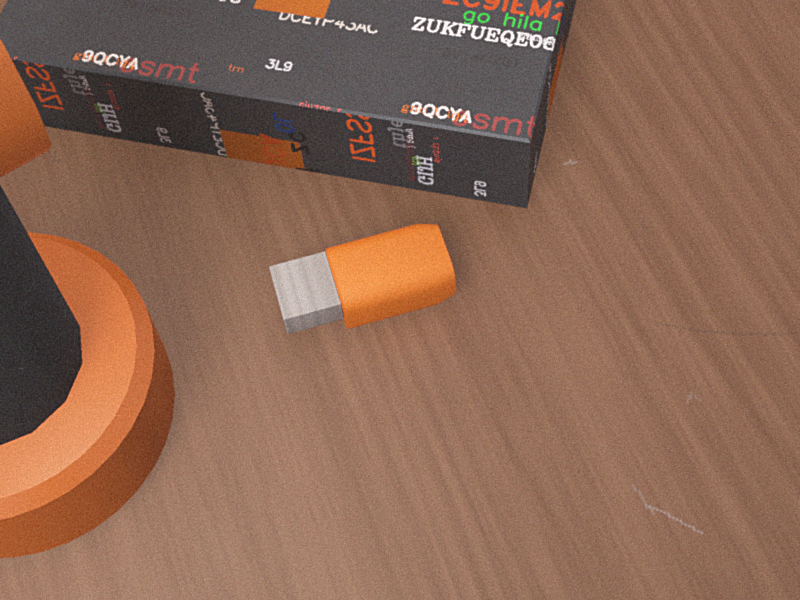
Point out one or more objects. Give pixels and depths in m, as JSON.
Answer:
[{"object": "plug", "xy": [366, 279], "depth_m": 0.377}]

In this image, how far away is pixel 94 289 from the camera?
36.1 centimetres

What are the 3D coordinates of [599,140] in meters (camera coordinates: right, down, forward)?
(0.065, -0.052, 0.420)

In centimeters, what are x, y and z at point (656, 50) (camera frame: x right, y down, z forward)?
(8.7, -8.5, 43.7)

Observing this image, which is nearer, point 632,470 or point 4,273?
point 4,273

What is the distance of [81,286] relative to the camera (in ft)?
1.186

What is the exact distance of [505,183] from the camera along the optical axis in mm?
398

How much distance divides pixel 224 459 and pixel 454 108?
0.124m

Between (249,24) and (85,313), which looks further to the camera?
(249,24)

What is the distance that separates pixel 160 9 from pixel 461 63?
0.099 metres

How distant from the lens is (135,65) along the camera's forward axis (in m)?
0.400

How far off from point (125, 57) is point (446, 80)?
0.331 ft

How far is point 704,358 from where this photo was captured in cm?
37.8

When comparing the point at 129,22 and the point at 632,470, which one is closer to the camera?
the point at 632,470

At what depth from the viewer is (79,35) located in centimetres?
40.8

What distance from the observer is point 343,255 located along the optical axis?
38.2 centimetres

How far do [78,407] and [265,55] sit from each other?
127mm

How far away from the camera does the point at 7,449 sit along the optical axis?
33.8cm
